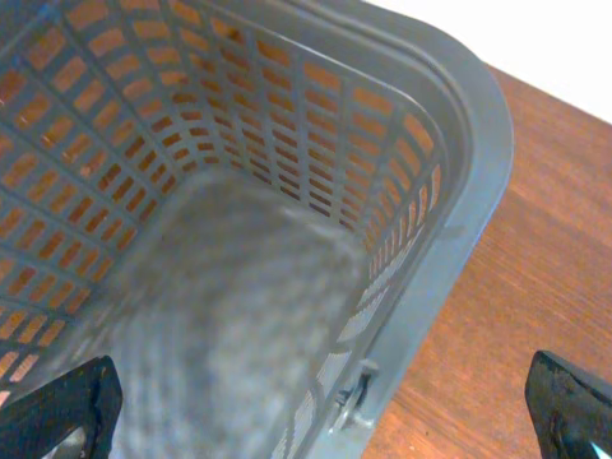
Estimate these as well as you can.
> i need the depth for pixel <518, 212>
18 inches
> What distance is there between pixel <305, 301> and pixel <518, 212>?
10 inches
> Range to pixel <561, 176>?
18 inches
